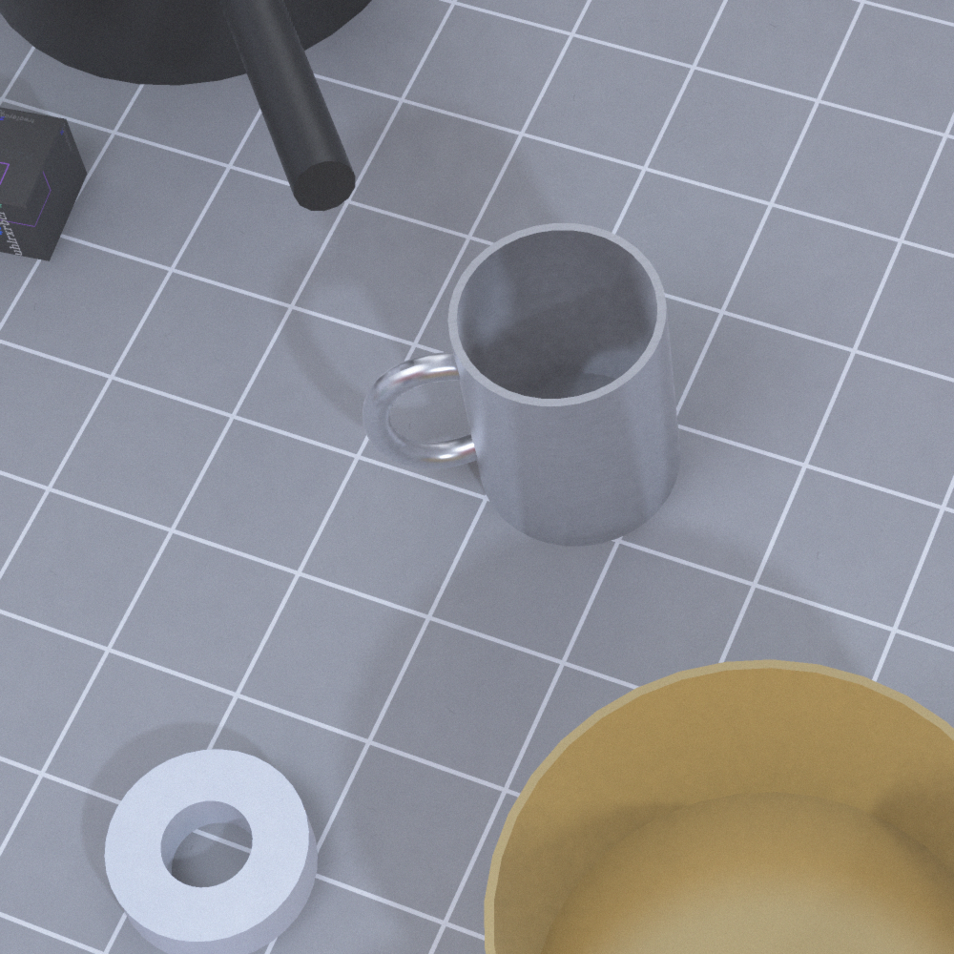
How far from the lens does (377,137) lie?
1.16m

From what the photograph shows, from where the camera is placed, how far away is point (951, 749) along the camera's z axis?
0.90 m

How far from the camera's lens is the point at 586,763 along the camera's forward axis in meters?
0.93

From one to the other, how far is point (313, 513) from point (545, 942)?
19.3 cm

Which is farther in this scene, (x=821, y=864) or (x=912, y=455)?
(x=912, y=455)

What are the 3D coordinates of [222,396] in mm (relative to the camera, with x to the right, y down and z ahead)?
(-97, -31, 1102)

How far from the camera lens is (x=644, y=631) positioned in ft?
3.38

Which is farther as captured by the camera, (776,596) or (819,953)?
(776,596)

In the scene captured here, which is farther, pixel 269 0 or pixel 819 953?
pixel 269 0

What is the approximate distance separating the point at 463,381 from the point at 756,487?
129 millimetres

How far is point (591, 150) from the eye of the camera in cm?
114.1

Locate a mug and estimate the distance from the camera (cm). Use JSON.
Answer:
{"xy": [553, 345], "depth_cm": 106.7}

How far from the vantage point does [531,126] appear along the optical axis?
3.773ft

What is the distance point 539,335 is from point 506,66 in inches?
6.21

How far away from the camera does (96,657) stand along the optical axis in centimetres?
105.1

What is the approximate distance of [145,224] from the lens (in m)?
1.15

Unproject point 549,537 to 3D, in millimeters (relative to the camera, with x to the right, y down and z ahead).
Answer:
(27, 22, 1050)

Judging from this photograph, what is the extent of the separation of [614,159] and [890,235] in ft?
0.37
